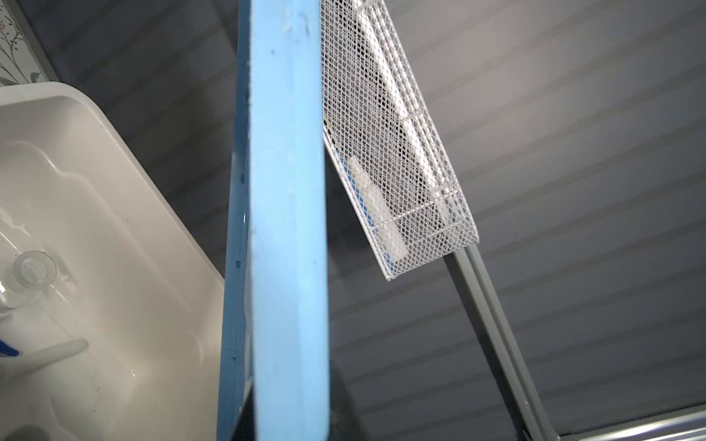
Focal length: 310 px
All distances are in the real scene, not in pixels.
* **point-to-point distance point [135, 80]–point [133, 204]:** 27.1 cm.
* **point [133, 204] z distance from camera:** 28.7 cm.
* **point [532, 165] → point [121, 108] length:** 61.6 cm.
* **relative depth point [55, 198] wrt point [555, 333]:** -24.0 cm.
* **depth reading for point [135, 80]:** 43.5 cm.
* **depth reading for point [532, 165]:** 45.7 cm.
